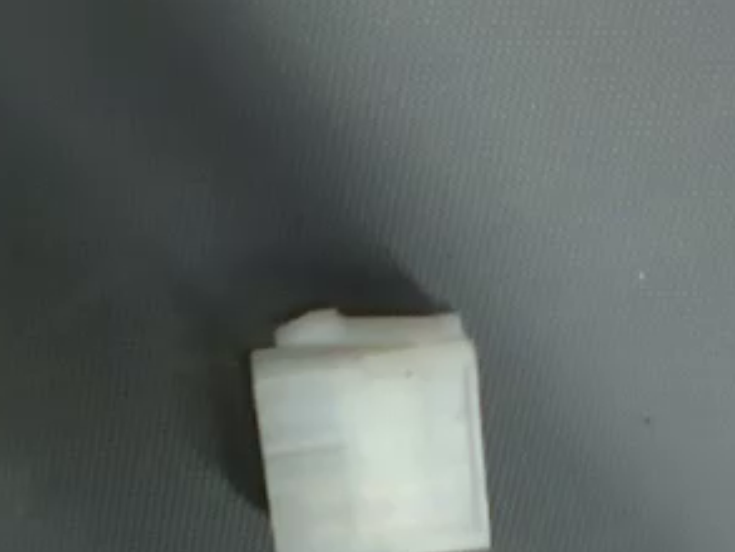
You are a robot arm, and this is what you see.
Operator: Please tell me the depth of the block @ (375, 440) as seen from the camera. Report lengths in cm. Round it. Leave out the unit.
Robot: 16
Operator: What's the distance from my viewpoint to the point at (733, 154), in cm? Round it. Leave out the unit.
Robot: 17
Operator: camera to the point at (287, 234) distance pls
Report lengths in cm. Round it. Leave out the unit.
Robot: 16
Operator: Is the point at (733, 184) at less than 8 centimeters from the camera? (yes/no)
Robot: no
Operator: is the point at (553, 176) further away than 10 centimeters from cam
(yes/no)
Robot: yes
